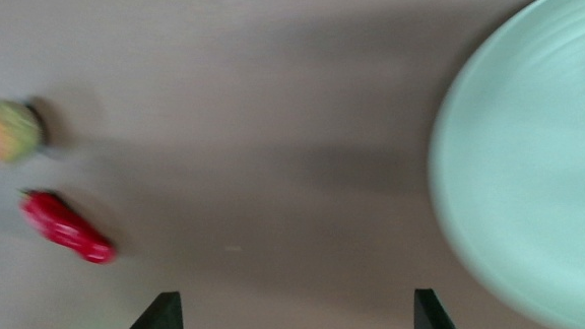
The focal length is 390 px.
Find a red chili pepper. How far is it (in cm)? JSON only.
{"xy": [45, 210], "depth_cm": 47.3}
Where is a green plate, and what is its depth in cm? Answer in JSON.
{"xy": [539, 142], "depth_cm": 24.7}
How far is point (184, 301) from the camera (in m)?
0.47
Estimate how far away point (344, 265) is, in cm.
34.9
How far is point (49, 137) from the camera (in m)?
0.48
